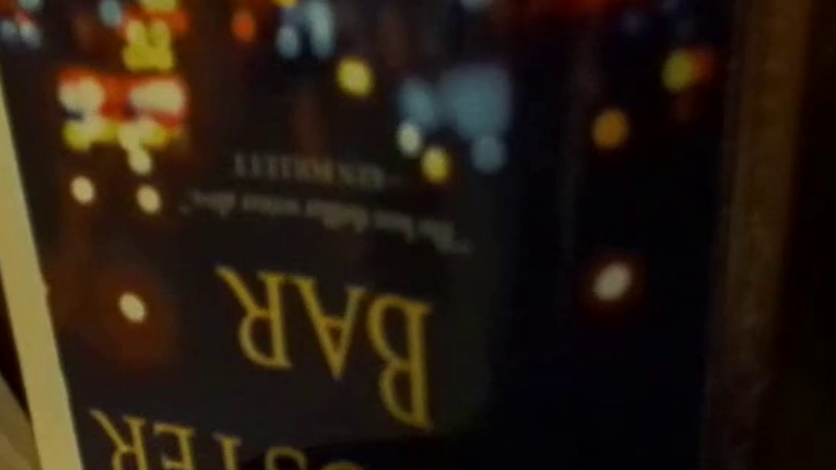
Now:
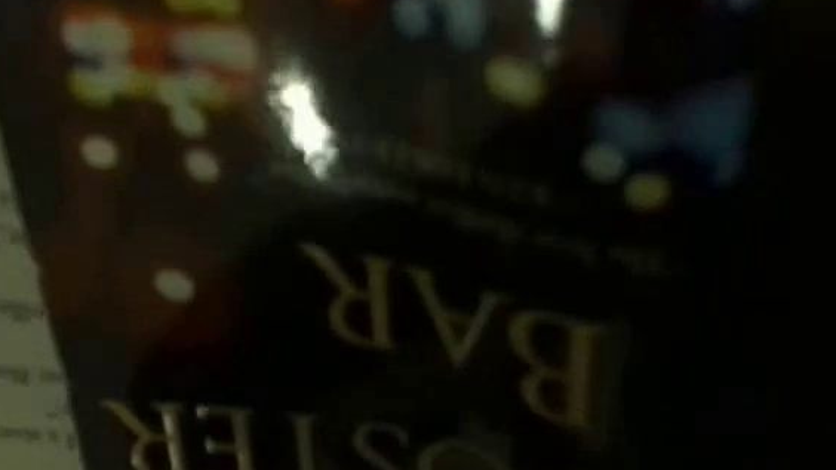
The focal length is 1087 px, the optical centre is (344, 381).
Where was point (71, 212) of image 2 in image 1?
moved
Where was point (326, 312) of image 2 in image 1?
moved
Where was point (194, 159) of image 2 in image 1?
moved
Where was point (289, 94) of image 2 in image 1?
moved
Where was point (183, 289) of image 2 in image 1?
moved
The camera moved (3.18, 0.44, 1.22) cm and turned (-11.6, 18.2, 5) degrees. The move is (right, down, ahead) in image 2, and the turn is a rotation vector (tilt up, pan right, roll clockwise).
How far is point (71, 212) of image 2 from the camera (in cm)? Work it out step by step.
Match in image 1: it moved, so can't triangulate
Depth: about 14.8 cm
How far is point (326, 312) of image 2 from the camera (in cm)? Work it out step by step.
Match in image 1: it moved, so can't triangulate
Depth: about 14.6 cm
